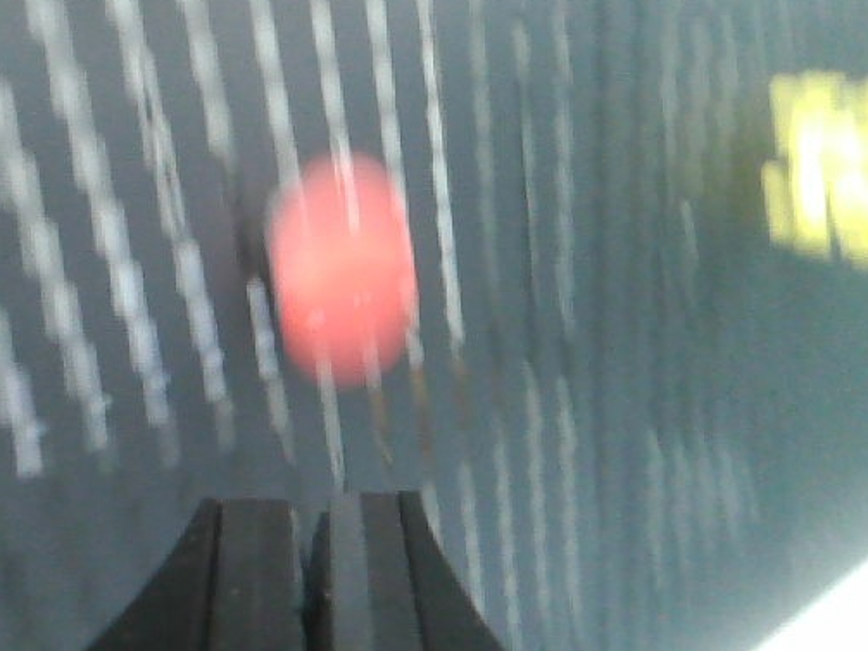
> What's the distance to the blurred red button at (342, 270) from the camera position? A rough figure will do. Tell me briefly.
From the lens, the blurred red button at (342, 270) is about 8 inches away.
